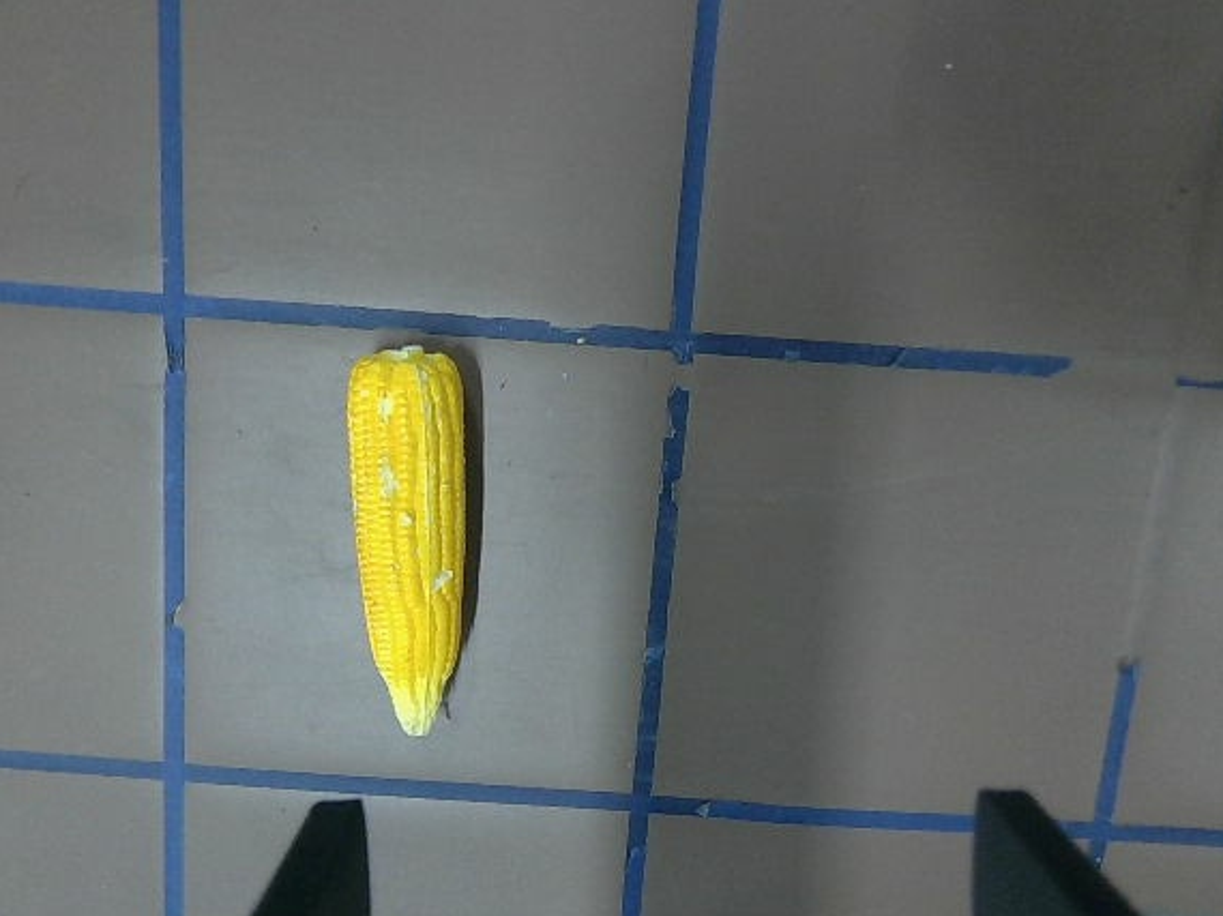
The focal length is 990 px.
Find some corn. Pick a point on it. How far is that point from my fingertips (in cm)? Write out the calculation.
Where the fingertips would meet: pixel (662, 818), depth ≈ 16.0 cm
Corn: pixel (404, 400), depth ≈ 42.5 cm
Ahead = object depth − fingertip depth = 42.5 − 16.0 = 26.5 cm
Right of the fingertips ≈ -9.1 cm
Down from the fingertips ≈ -8.3 cm
Straight-line distance = √(ahead² + right² + down²) = √(26.5² + (-9.1)² + (-8.3)²) = 29.2 cm
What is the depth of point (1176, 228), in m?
0.458
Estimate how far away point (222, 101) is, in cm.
44.5
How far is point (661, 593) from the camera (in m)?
0.491
